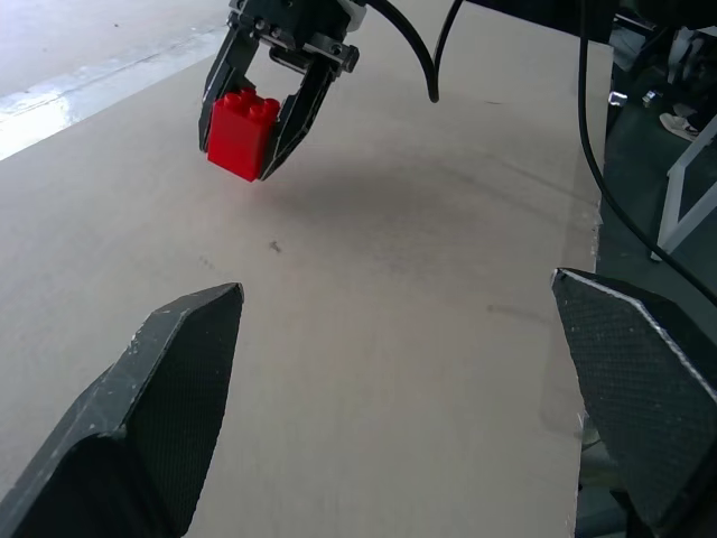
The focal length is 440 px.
Measure longest side of the red cube. (Unit: meters) approx. 0.051 m
the red cube how wide
(Unit: meters) approx. 0.036 m
Estimate depth: the red cube. (Unit: meters) approx. 0.257 m
